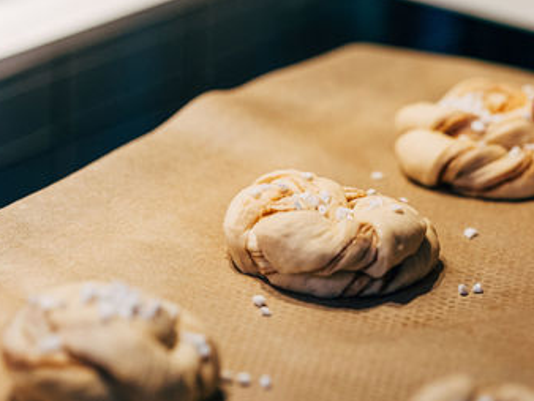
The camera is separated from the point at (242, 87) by 67.4 cm.
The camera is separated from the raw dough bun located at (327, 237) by 50.5 cm.
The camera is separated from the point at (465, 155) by 58.5 cm.
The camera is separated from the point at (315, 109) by 66.7 cm.
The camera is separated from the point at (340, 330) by 49.7 cm.
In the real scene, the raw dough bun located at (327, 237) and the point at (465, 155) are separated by 10.6 cm, point to point.
